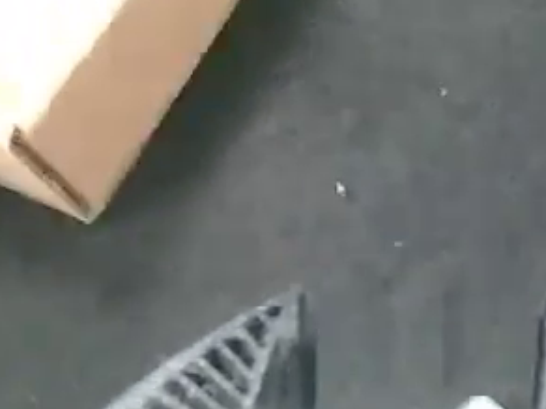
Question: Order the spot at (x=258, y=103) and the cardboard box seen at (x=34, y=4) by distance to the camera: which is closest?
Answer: The spot at (x=258, y=103)

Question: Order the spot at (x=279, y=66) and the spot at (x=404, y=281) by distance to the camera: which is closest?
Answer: The spot at (x=404, y=281)

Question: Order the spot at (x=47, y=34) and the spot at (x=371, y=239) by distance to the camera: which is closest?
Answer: The spot at (x=371, y=239)

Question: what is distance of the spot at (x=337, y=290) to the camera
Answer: 22.9 centimeters

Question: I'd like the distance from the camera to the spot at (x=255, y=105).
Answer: 26.0 centimeters

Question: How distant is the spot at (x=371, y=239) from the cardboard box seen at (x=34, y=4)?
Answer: 15.4 centimeters

